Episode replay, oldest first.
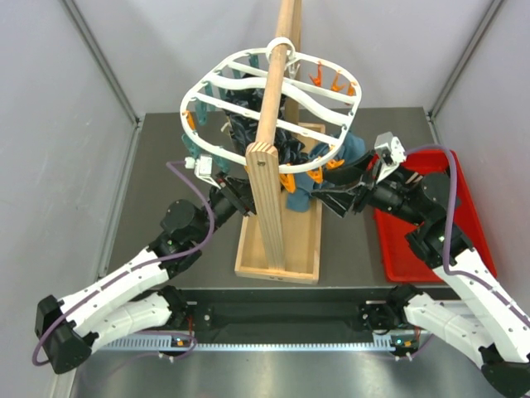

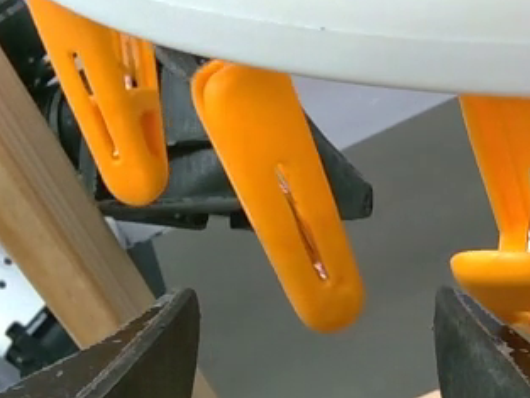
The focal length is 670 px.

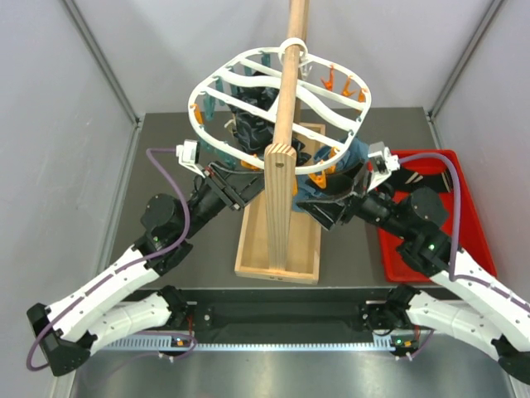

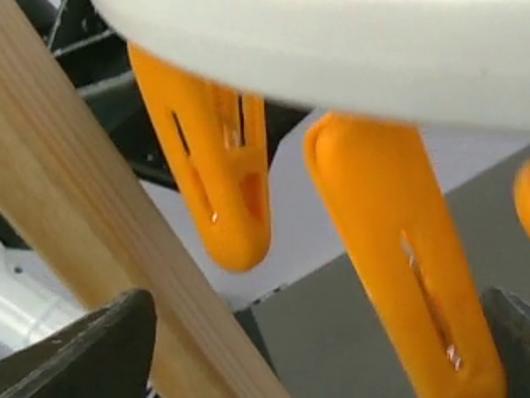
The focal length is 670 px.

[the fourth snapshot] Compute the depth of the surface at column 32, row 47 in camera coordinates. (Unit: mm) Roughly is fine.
167 millimeters
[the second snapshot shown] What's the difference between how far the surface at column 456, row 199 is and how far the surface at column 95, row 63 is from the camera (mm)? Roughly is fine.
573 millimeters
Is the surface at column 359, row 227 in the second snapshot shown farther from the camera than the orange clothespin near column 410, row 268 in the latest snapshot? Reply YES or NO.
YES
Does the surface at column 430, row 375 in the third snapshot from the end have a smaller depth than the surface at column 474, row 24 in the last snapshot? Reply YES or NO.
NO
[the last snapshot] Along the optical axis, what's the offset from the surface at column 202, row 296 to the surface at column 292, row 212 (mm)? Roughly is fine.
690 millimeters
